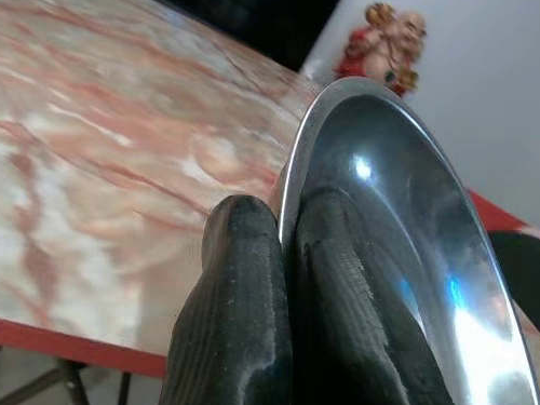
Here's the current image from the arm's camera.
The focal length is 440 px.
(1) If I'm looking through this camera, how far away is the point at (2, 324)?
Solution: 18.9 centimetres
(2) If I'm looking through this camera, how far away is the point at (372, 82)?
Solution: 16.9 centimetres
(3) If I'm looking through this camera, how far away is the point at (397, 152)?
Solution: 20.1 centimetres
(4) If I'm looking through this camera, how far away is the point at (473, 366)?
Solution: 21.9 centimetres
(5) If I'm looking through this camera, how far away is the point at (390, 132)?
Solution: 19.2 centimetres
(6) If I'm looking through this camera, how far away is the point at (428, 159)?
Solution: 20.9 centimetres
